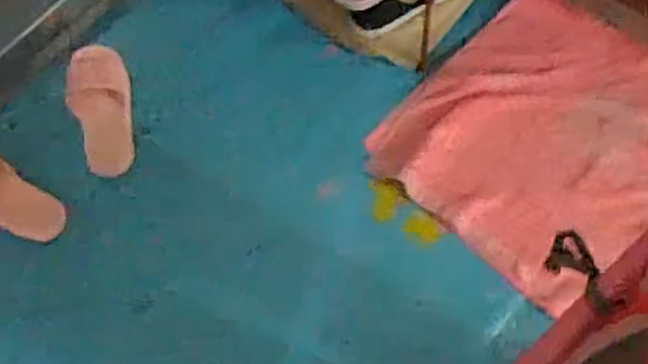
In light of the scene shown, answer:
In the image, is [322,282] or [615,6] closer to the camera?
[322,282]

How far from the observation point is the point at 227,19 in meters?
1.340

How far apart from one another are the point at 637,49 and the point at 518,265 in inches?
16.86

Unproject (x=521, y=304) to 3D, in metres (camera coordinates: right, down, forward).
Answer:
(0.278, 0.174, 1.085)

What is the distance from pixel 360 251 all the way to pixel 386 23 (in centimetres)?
38.4

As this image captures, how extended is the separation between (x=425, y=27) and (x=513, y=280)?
450 millimetres

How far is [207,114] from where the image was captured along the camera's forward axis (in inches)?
50.95

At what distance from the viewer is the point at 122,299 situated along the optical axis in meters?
1.158

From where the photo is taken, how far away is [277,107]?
1287 mm

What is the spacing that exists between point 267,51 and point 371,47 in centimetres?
17.8

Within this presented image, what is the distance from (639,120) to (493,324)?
15.40 inches

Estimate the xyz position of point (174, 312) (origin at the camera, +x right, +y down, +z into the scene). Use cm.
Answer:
(-21.8, 19.1, 112.6)

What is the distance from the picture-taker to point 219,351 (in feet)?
3.683

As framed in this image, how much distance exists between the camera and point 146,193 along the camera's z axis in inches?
47.97

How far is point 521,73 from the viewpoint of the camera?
4.048 ft

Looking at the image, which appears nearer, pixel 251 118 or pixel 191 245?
pixel 191 245

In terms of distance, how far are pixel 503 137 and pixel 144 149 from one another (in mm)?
571

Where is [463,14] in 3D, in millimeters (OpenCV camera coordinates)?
(232, -278, 1307)

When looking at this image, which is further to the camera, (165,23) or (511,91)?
(165,23)

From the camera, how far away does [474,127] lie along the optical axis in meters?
1.205

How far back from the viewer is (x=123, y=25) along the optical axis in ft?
4.448
